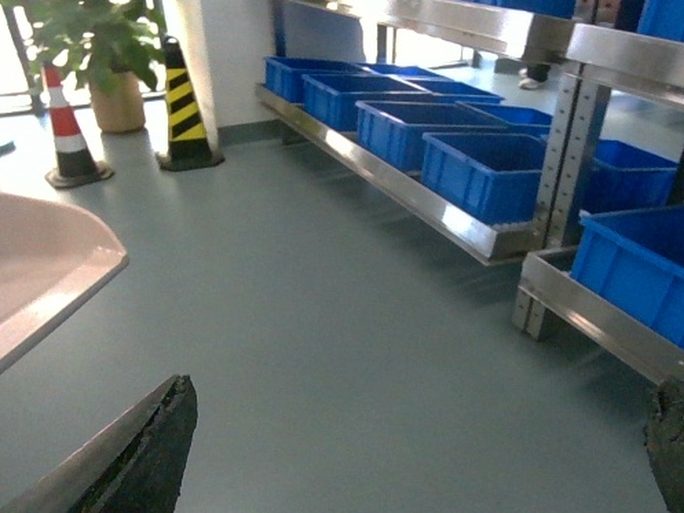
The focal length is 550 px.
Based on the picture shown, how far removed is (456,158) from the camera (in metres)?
1.62

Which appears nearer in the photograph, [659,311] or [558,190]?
[659,311]

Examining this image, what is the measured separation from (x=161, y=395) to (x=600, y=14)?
1.37 meters

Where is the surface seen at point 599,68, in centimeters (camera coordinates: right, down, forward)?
(53.1, -39.0, 111.7)

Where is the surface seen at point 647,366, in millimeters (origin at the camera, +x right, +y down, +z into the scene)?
(648, 234, 1125)

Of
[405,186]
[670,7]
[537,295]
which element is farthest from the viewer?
[405,186]

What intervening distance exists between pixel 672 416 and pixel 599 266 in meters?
1.26

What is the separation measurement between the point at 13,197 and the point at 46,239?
0.03m

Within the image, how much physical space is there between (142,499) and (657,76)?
1141mm

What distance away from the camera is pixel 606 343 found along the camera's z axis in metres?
1.21

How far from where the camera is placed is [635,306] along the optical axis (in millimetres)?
1161

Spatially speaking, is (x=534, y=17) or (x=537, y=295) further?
(x=537, y=295)

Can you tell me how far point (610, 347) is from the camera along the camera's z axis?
3.930 ft

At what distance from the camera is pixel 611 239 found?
1.16m

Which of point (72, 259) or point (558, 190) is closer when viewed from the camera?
point (72, 259)

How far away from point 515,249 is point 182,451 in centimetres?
153.4

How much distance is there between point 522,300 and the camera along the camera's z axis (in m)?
1.65

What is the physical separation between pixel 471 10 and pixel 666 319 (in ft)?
2.81

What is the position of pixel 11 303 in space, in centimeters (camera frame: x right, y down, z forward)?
(-17.2, 2.5, 29.4)

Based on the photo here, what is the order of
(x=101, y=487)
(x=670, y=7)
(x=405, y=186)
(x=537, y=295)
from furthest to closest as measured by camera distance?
(x=405, y=186), (x=537, y=295), (x=670, y=7), (x=101, y=487)

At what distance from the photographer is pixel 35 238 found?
32.1 centimetres

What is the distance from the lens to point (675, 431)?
3.32 inches

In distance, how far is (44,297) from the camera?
28.7 centimetres
